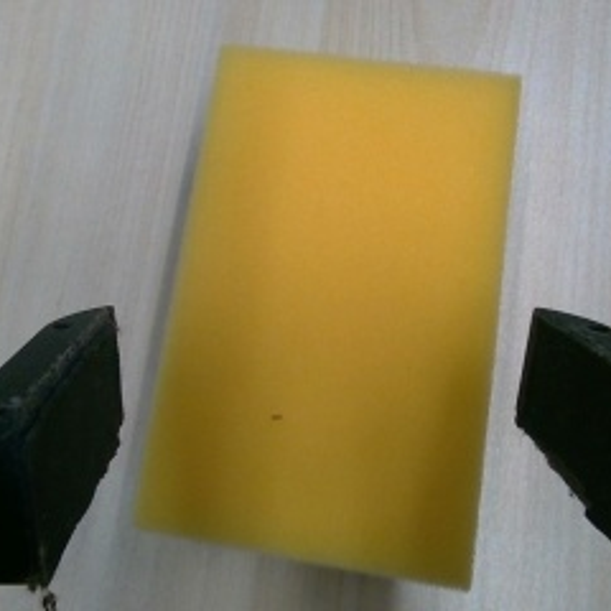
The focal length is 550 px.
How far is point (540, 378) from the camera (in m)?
0.093
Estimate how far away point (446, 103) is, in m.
0.124
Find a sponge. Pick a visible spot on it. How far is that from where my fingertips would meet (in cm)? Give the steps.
Where the fingertips would meet: at (319, 342), depth ~ 11.4 cm
Sponge: at (339, 316), depth ~ 11.7 cm
Ahead = object depth - fingertip depth = 11.7 - 11.4 = 0.3 cm
Right of the fingertips ~ 0.5 cm
Down from the fingertips ~ -0.5 cm
Straight-line distance = sqrt(ahead**2 + right**2 + down**2) = sqrt(0.3**2 + 0.5**2 + (-0.5)**2) = 0.8 cm
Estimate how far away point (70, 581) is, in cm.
14.4
